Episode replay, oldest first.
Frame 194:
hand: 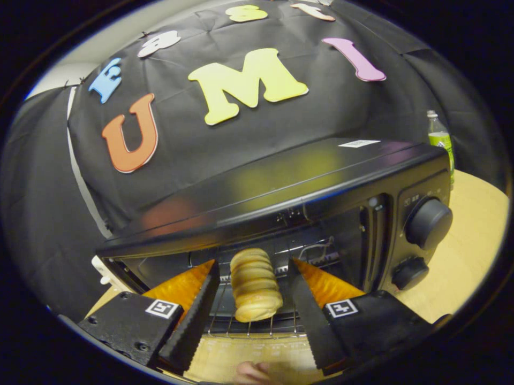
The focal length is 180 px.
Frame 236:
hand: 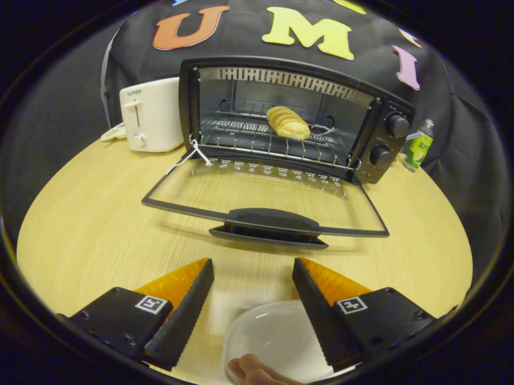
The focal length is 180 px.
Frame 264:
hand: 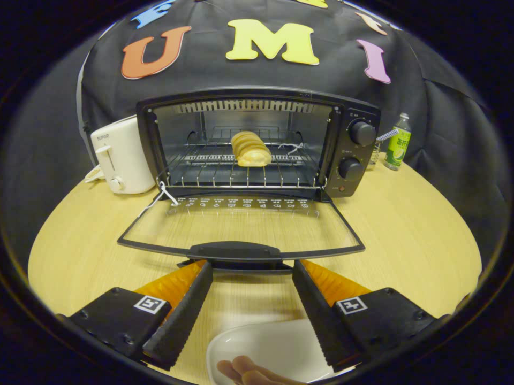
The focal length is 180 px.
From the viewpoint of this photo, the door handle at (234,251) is 145 mm away.
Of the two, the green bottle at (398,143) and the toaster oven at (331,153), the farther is the green bottle.
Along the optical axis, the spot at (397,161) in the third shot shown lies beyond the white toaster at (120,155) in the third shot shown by 163 mm.
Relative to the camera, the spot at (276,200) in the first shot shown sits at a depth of 77 mm.
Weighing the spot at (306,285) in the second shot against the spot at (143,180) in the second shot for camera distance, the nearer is the spot at (306,285) in the second shot.
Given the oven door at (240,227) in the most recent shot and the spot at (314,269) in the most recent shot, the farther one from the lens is the oven door at (240,227) in the most recent shot.
